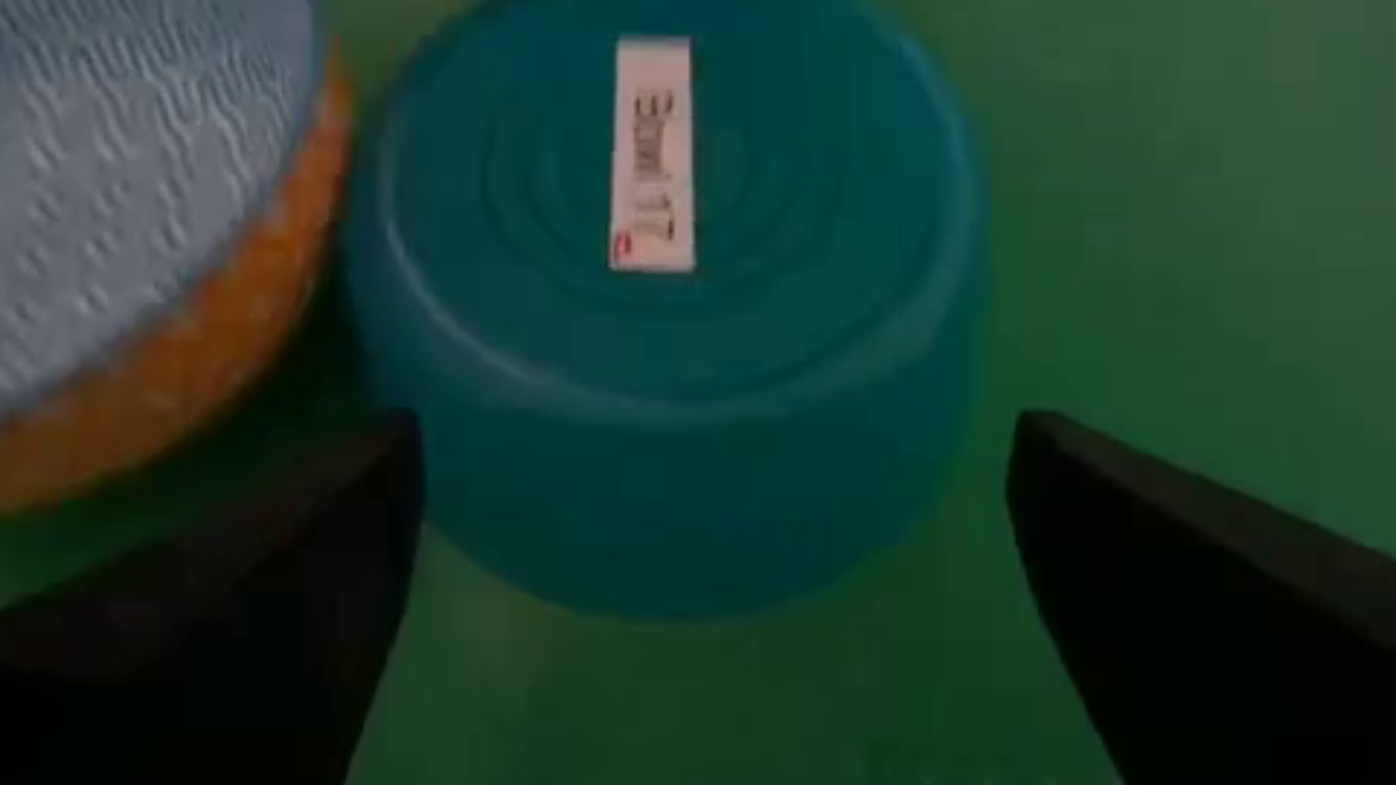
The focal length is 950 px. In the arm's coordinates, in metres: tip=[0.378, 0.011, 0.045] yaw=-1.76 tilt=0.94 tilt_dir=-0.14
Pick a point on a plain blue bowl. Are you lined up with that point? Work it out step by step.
Plain blue bowl: at (693, 425)
Spot straight below the gripper: (714, 495)
Gap right in the picture ≈ -0.002 m
Gap up in the picture ≈ 0.008 m
Picture right, in the arm's axes = (cos(yaw), sin(yaw)) = (cos(-1.76), sin(-1.76)) = (-0.188, -0.982)
Picture up, in the arm's axes = (-sin(yaw), cos(yaw)) = (0.982, -0.188)
Move = gap right × picture right + gap up × picture up = -0.002 × (-0.188, -0.982) + 0.008 × (0.982, -0.188) = (0.008, 0.000) m
Target = tip + move = (0.378, 0.011) + (0.008, 0.000) = (0.386, 0.011) m
Length of the move = √(0.008² + 0.000²) = 0.008 m
Lined up (within 0.02 m)? 0.008 < 0.02, so yes
